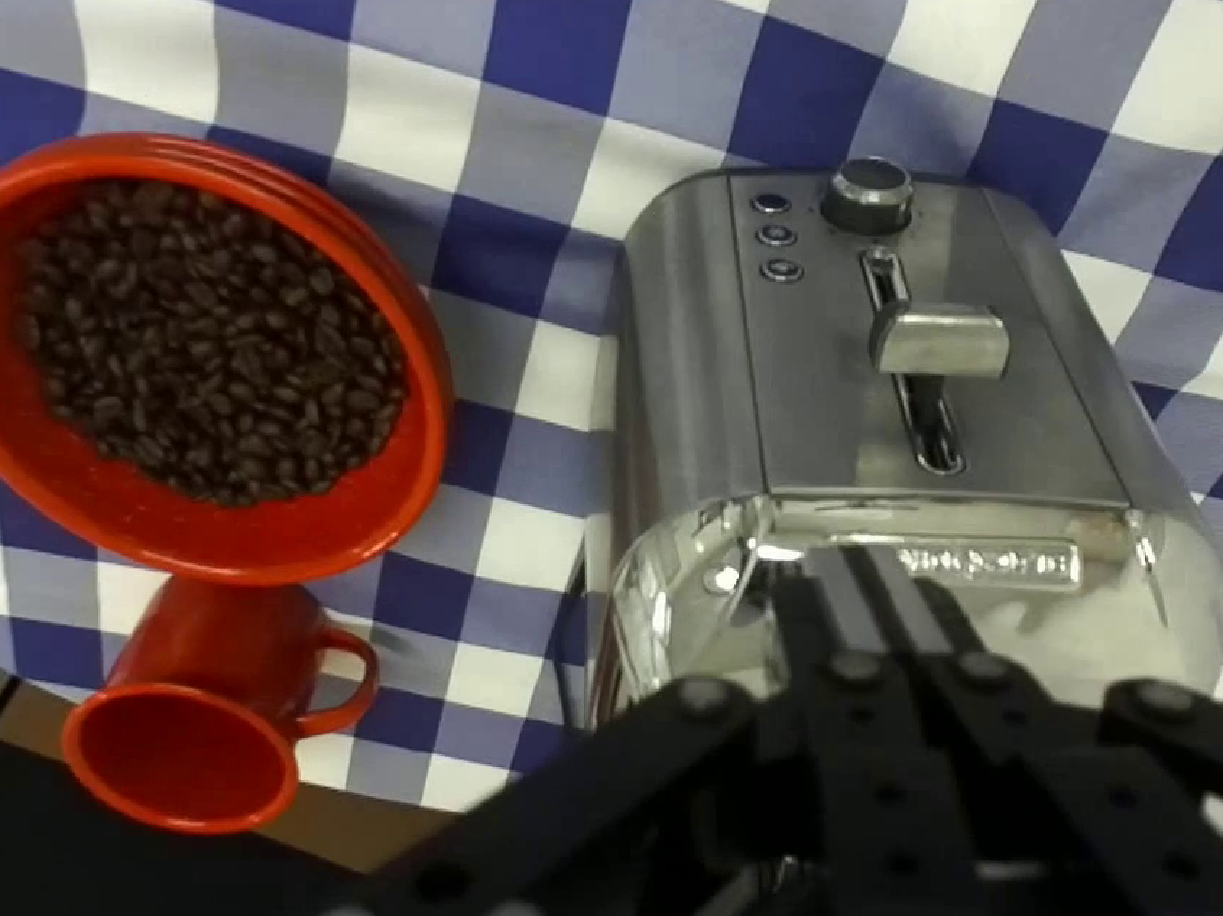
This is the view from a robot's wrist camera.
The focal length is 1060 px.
the round knob span across (inches) ... 0.9
